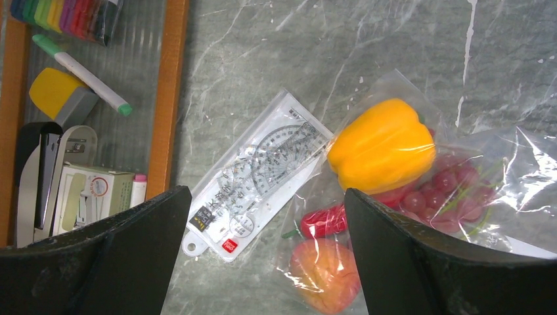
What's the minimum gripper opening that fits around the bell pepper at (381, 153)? 77 millimetres
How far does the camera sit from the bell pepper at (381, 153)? 219 millimetres
